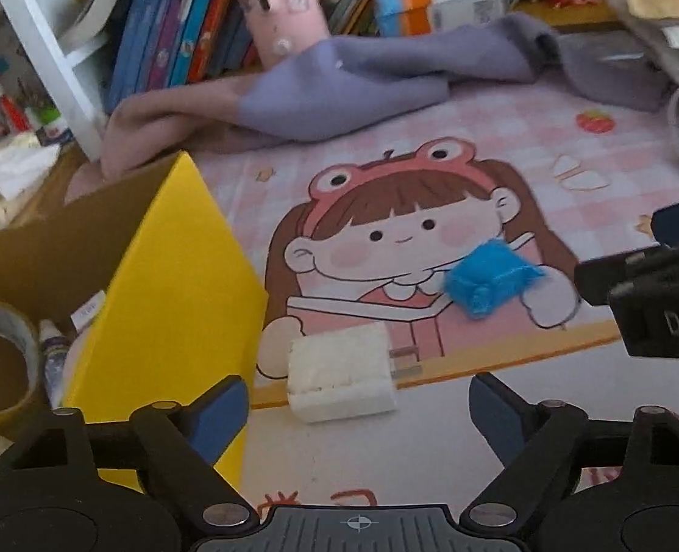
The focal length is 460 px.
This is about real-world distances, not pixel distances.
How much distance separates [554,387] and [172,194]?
20.4cm

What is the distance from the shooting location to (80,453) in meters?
0.071

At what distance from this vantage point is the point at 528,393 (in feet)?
0.658

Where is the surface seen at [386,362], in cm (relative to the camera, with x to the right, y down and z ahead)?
(2.1, 3.9, 20.5)

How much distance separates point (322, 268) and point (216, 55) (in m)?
0.385

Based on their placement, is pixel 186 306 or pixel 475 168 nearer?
pixel 186 306

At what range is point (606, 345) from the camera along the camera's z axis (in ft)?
0.663

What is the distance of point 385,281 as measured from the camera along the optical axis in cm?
27.7

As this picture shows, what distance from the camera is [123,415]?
143 mm

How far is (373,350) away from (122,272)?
0.381ft

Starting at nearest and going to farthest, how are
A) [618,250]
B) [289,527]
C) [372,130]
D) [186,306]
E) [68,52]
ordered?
1. [289,527]
2. [186,306]
3. [618,250]
4. [372,130]
5. [68,52]

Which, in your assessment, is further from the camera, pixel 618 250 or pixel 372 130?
pixel 372 130

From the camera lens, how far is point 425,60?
0.388 metres

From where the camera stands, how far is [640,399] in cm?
17.7

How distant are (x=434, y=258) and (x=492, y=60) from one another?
239 mm

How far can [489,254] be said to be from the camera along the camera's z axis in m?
0.244

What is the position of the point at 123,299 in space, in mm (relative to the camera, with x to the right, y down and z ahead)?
(-81, 9, 157)

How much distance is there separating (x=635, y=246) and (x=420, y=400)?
0.532ft

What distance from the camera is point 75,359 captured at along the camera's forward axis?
0.214m

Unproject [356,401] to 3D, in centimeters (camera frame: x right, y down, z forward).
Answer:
(0.7, 5.8, 20.5)

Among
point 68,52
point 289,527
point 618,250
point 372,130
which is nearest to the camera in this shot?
point 289,527

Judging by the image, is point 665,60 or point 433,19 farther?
point 433,19

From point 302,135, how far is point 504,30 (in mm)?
233
